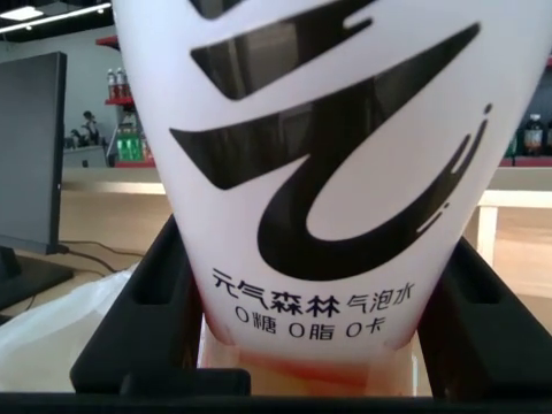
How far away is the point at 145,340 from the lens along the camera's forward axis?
2.85 inches

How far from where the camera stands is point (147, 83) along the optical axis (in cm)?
5.5

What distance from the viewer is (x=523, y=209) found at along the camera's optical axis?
479mm

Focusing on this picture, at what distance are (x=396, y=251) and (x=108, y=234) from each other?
2.788 feet

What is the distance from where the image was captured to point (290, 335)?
0.253 ft

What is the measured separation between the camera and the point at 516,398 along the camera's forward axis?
0.064 meters

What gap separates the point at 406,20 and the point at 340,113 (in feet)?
0.042

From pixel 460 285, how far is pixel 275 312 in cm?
4.5

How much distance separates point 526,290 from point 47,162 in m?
0.679

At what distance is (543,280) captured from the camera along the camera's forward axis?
0.499m

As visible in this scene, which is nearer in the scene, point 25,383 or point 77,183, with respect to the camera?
point 25,383

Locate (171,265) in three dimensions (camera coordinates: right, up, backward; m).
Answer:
(-0.026, -0.015, -0.094)

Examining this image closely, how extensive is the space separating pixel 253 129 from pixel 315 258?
0.081 ft

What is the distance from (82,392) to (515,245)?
559mm

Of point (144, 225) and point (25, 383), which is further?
point (144, 225)

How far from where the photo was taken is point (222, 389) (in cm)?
6.1

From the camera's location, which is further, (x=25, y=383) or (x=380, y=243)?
(x=25, y=383)

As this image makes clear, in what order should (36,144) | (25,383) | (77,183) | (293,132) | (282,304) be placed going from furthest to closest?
(77,183), (36,144), (25,383), (282,304), (293,132)

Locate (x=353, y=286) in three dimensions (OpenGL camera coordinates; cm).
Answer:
(1.4, -1.4, -6.8)

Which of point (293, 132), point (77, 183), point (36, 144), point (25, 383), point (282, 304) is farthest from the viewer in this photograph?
point (77, 183)

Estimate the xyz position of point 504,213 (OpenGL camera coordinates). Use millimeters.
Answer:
(299, -8, -489)

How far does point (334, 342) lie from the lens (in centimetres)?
7.7

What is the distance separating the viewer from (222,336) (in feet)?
0.292
